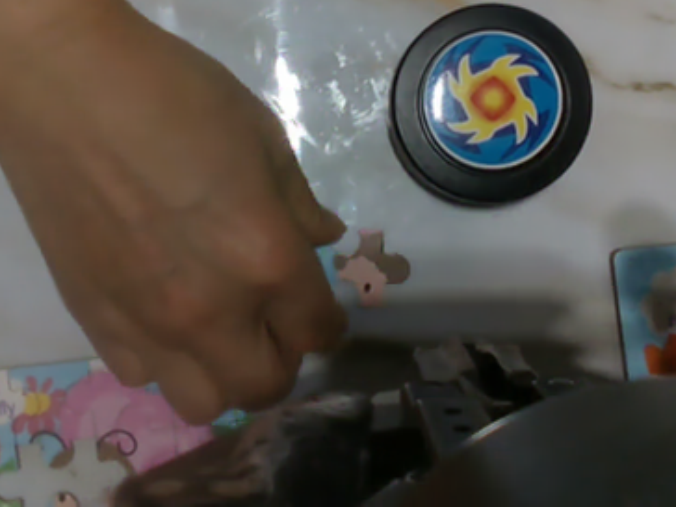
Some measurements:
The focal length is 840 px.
the black round disc real width - 7 centimeters.
measured depth of the black round disc - 31 centimeters.
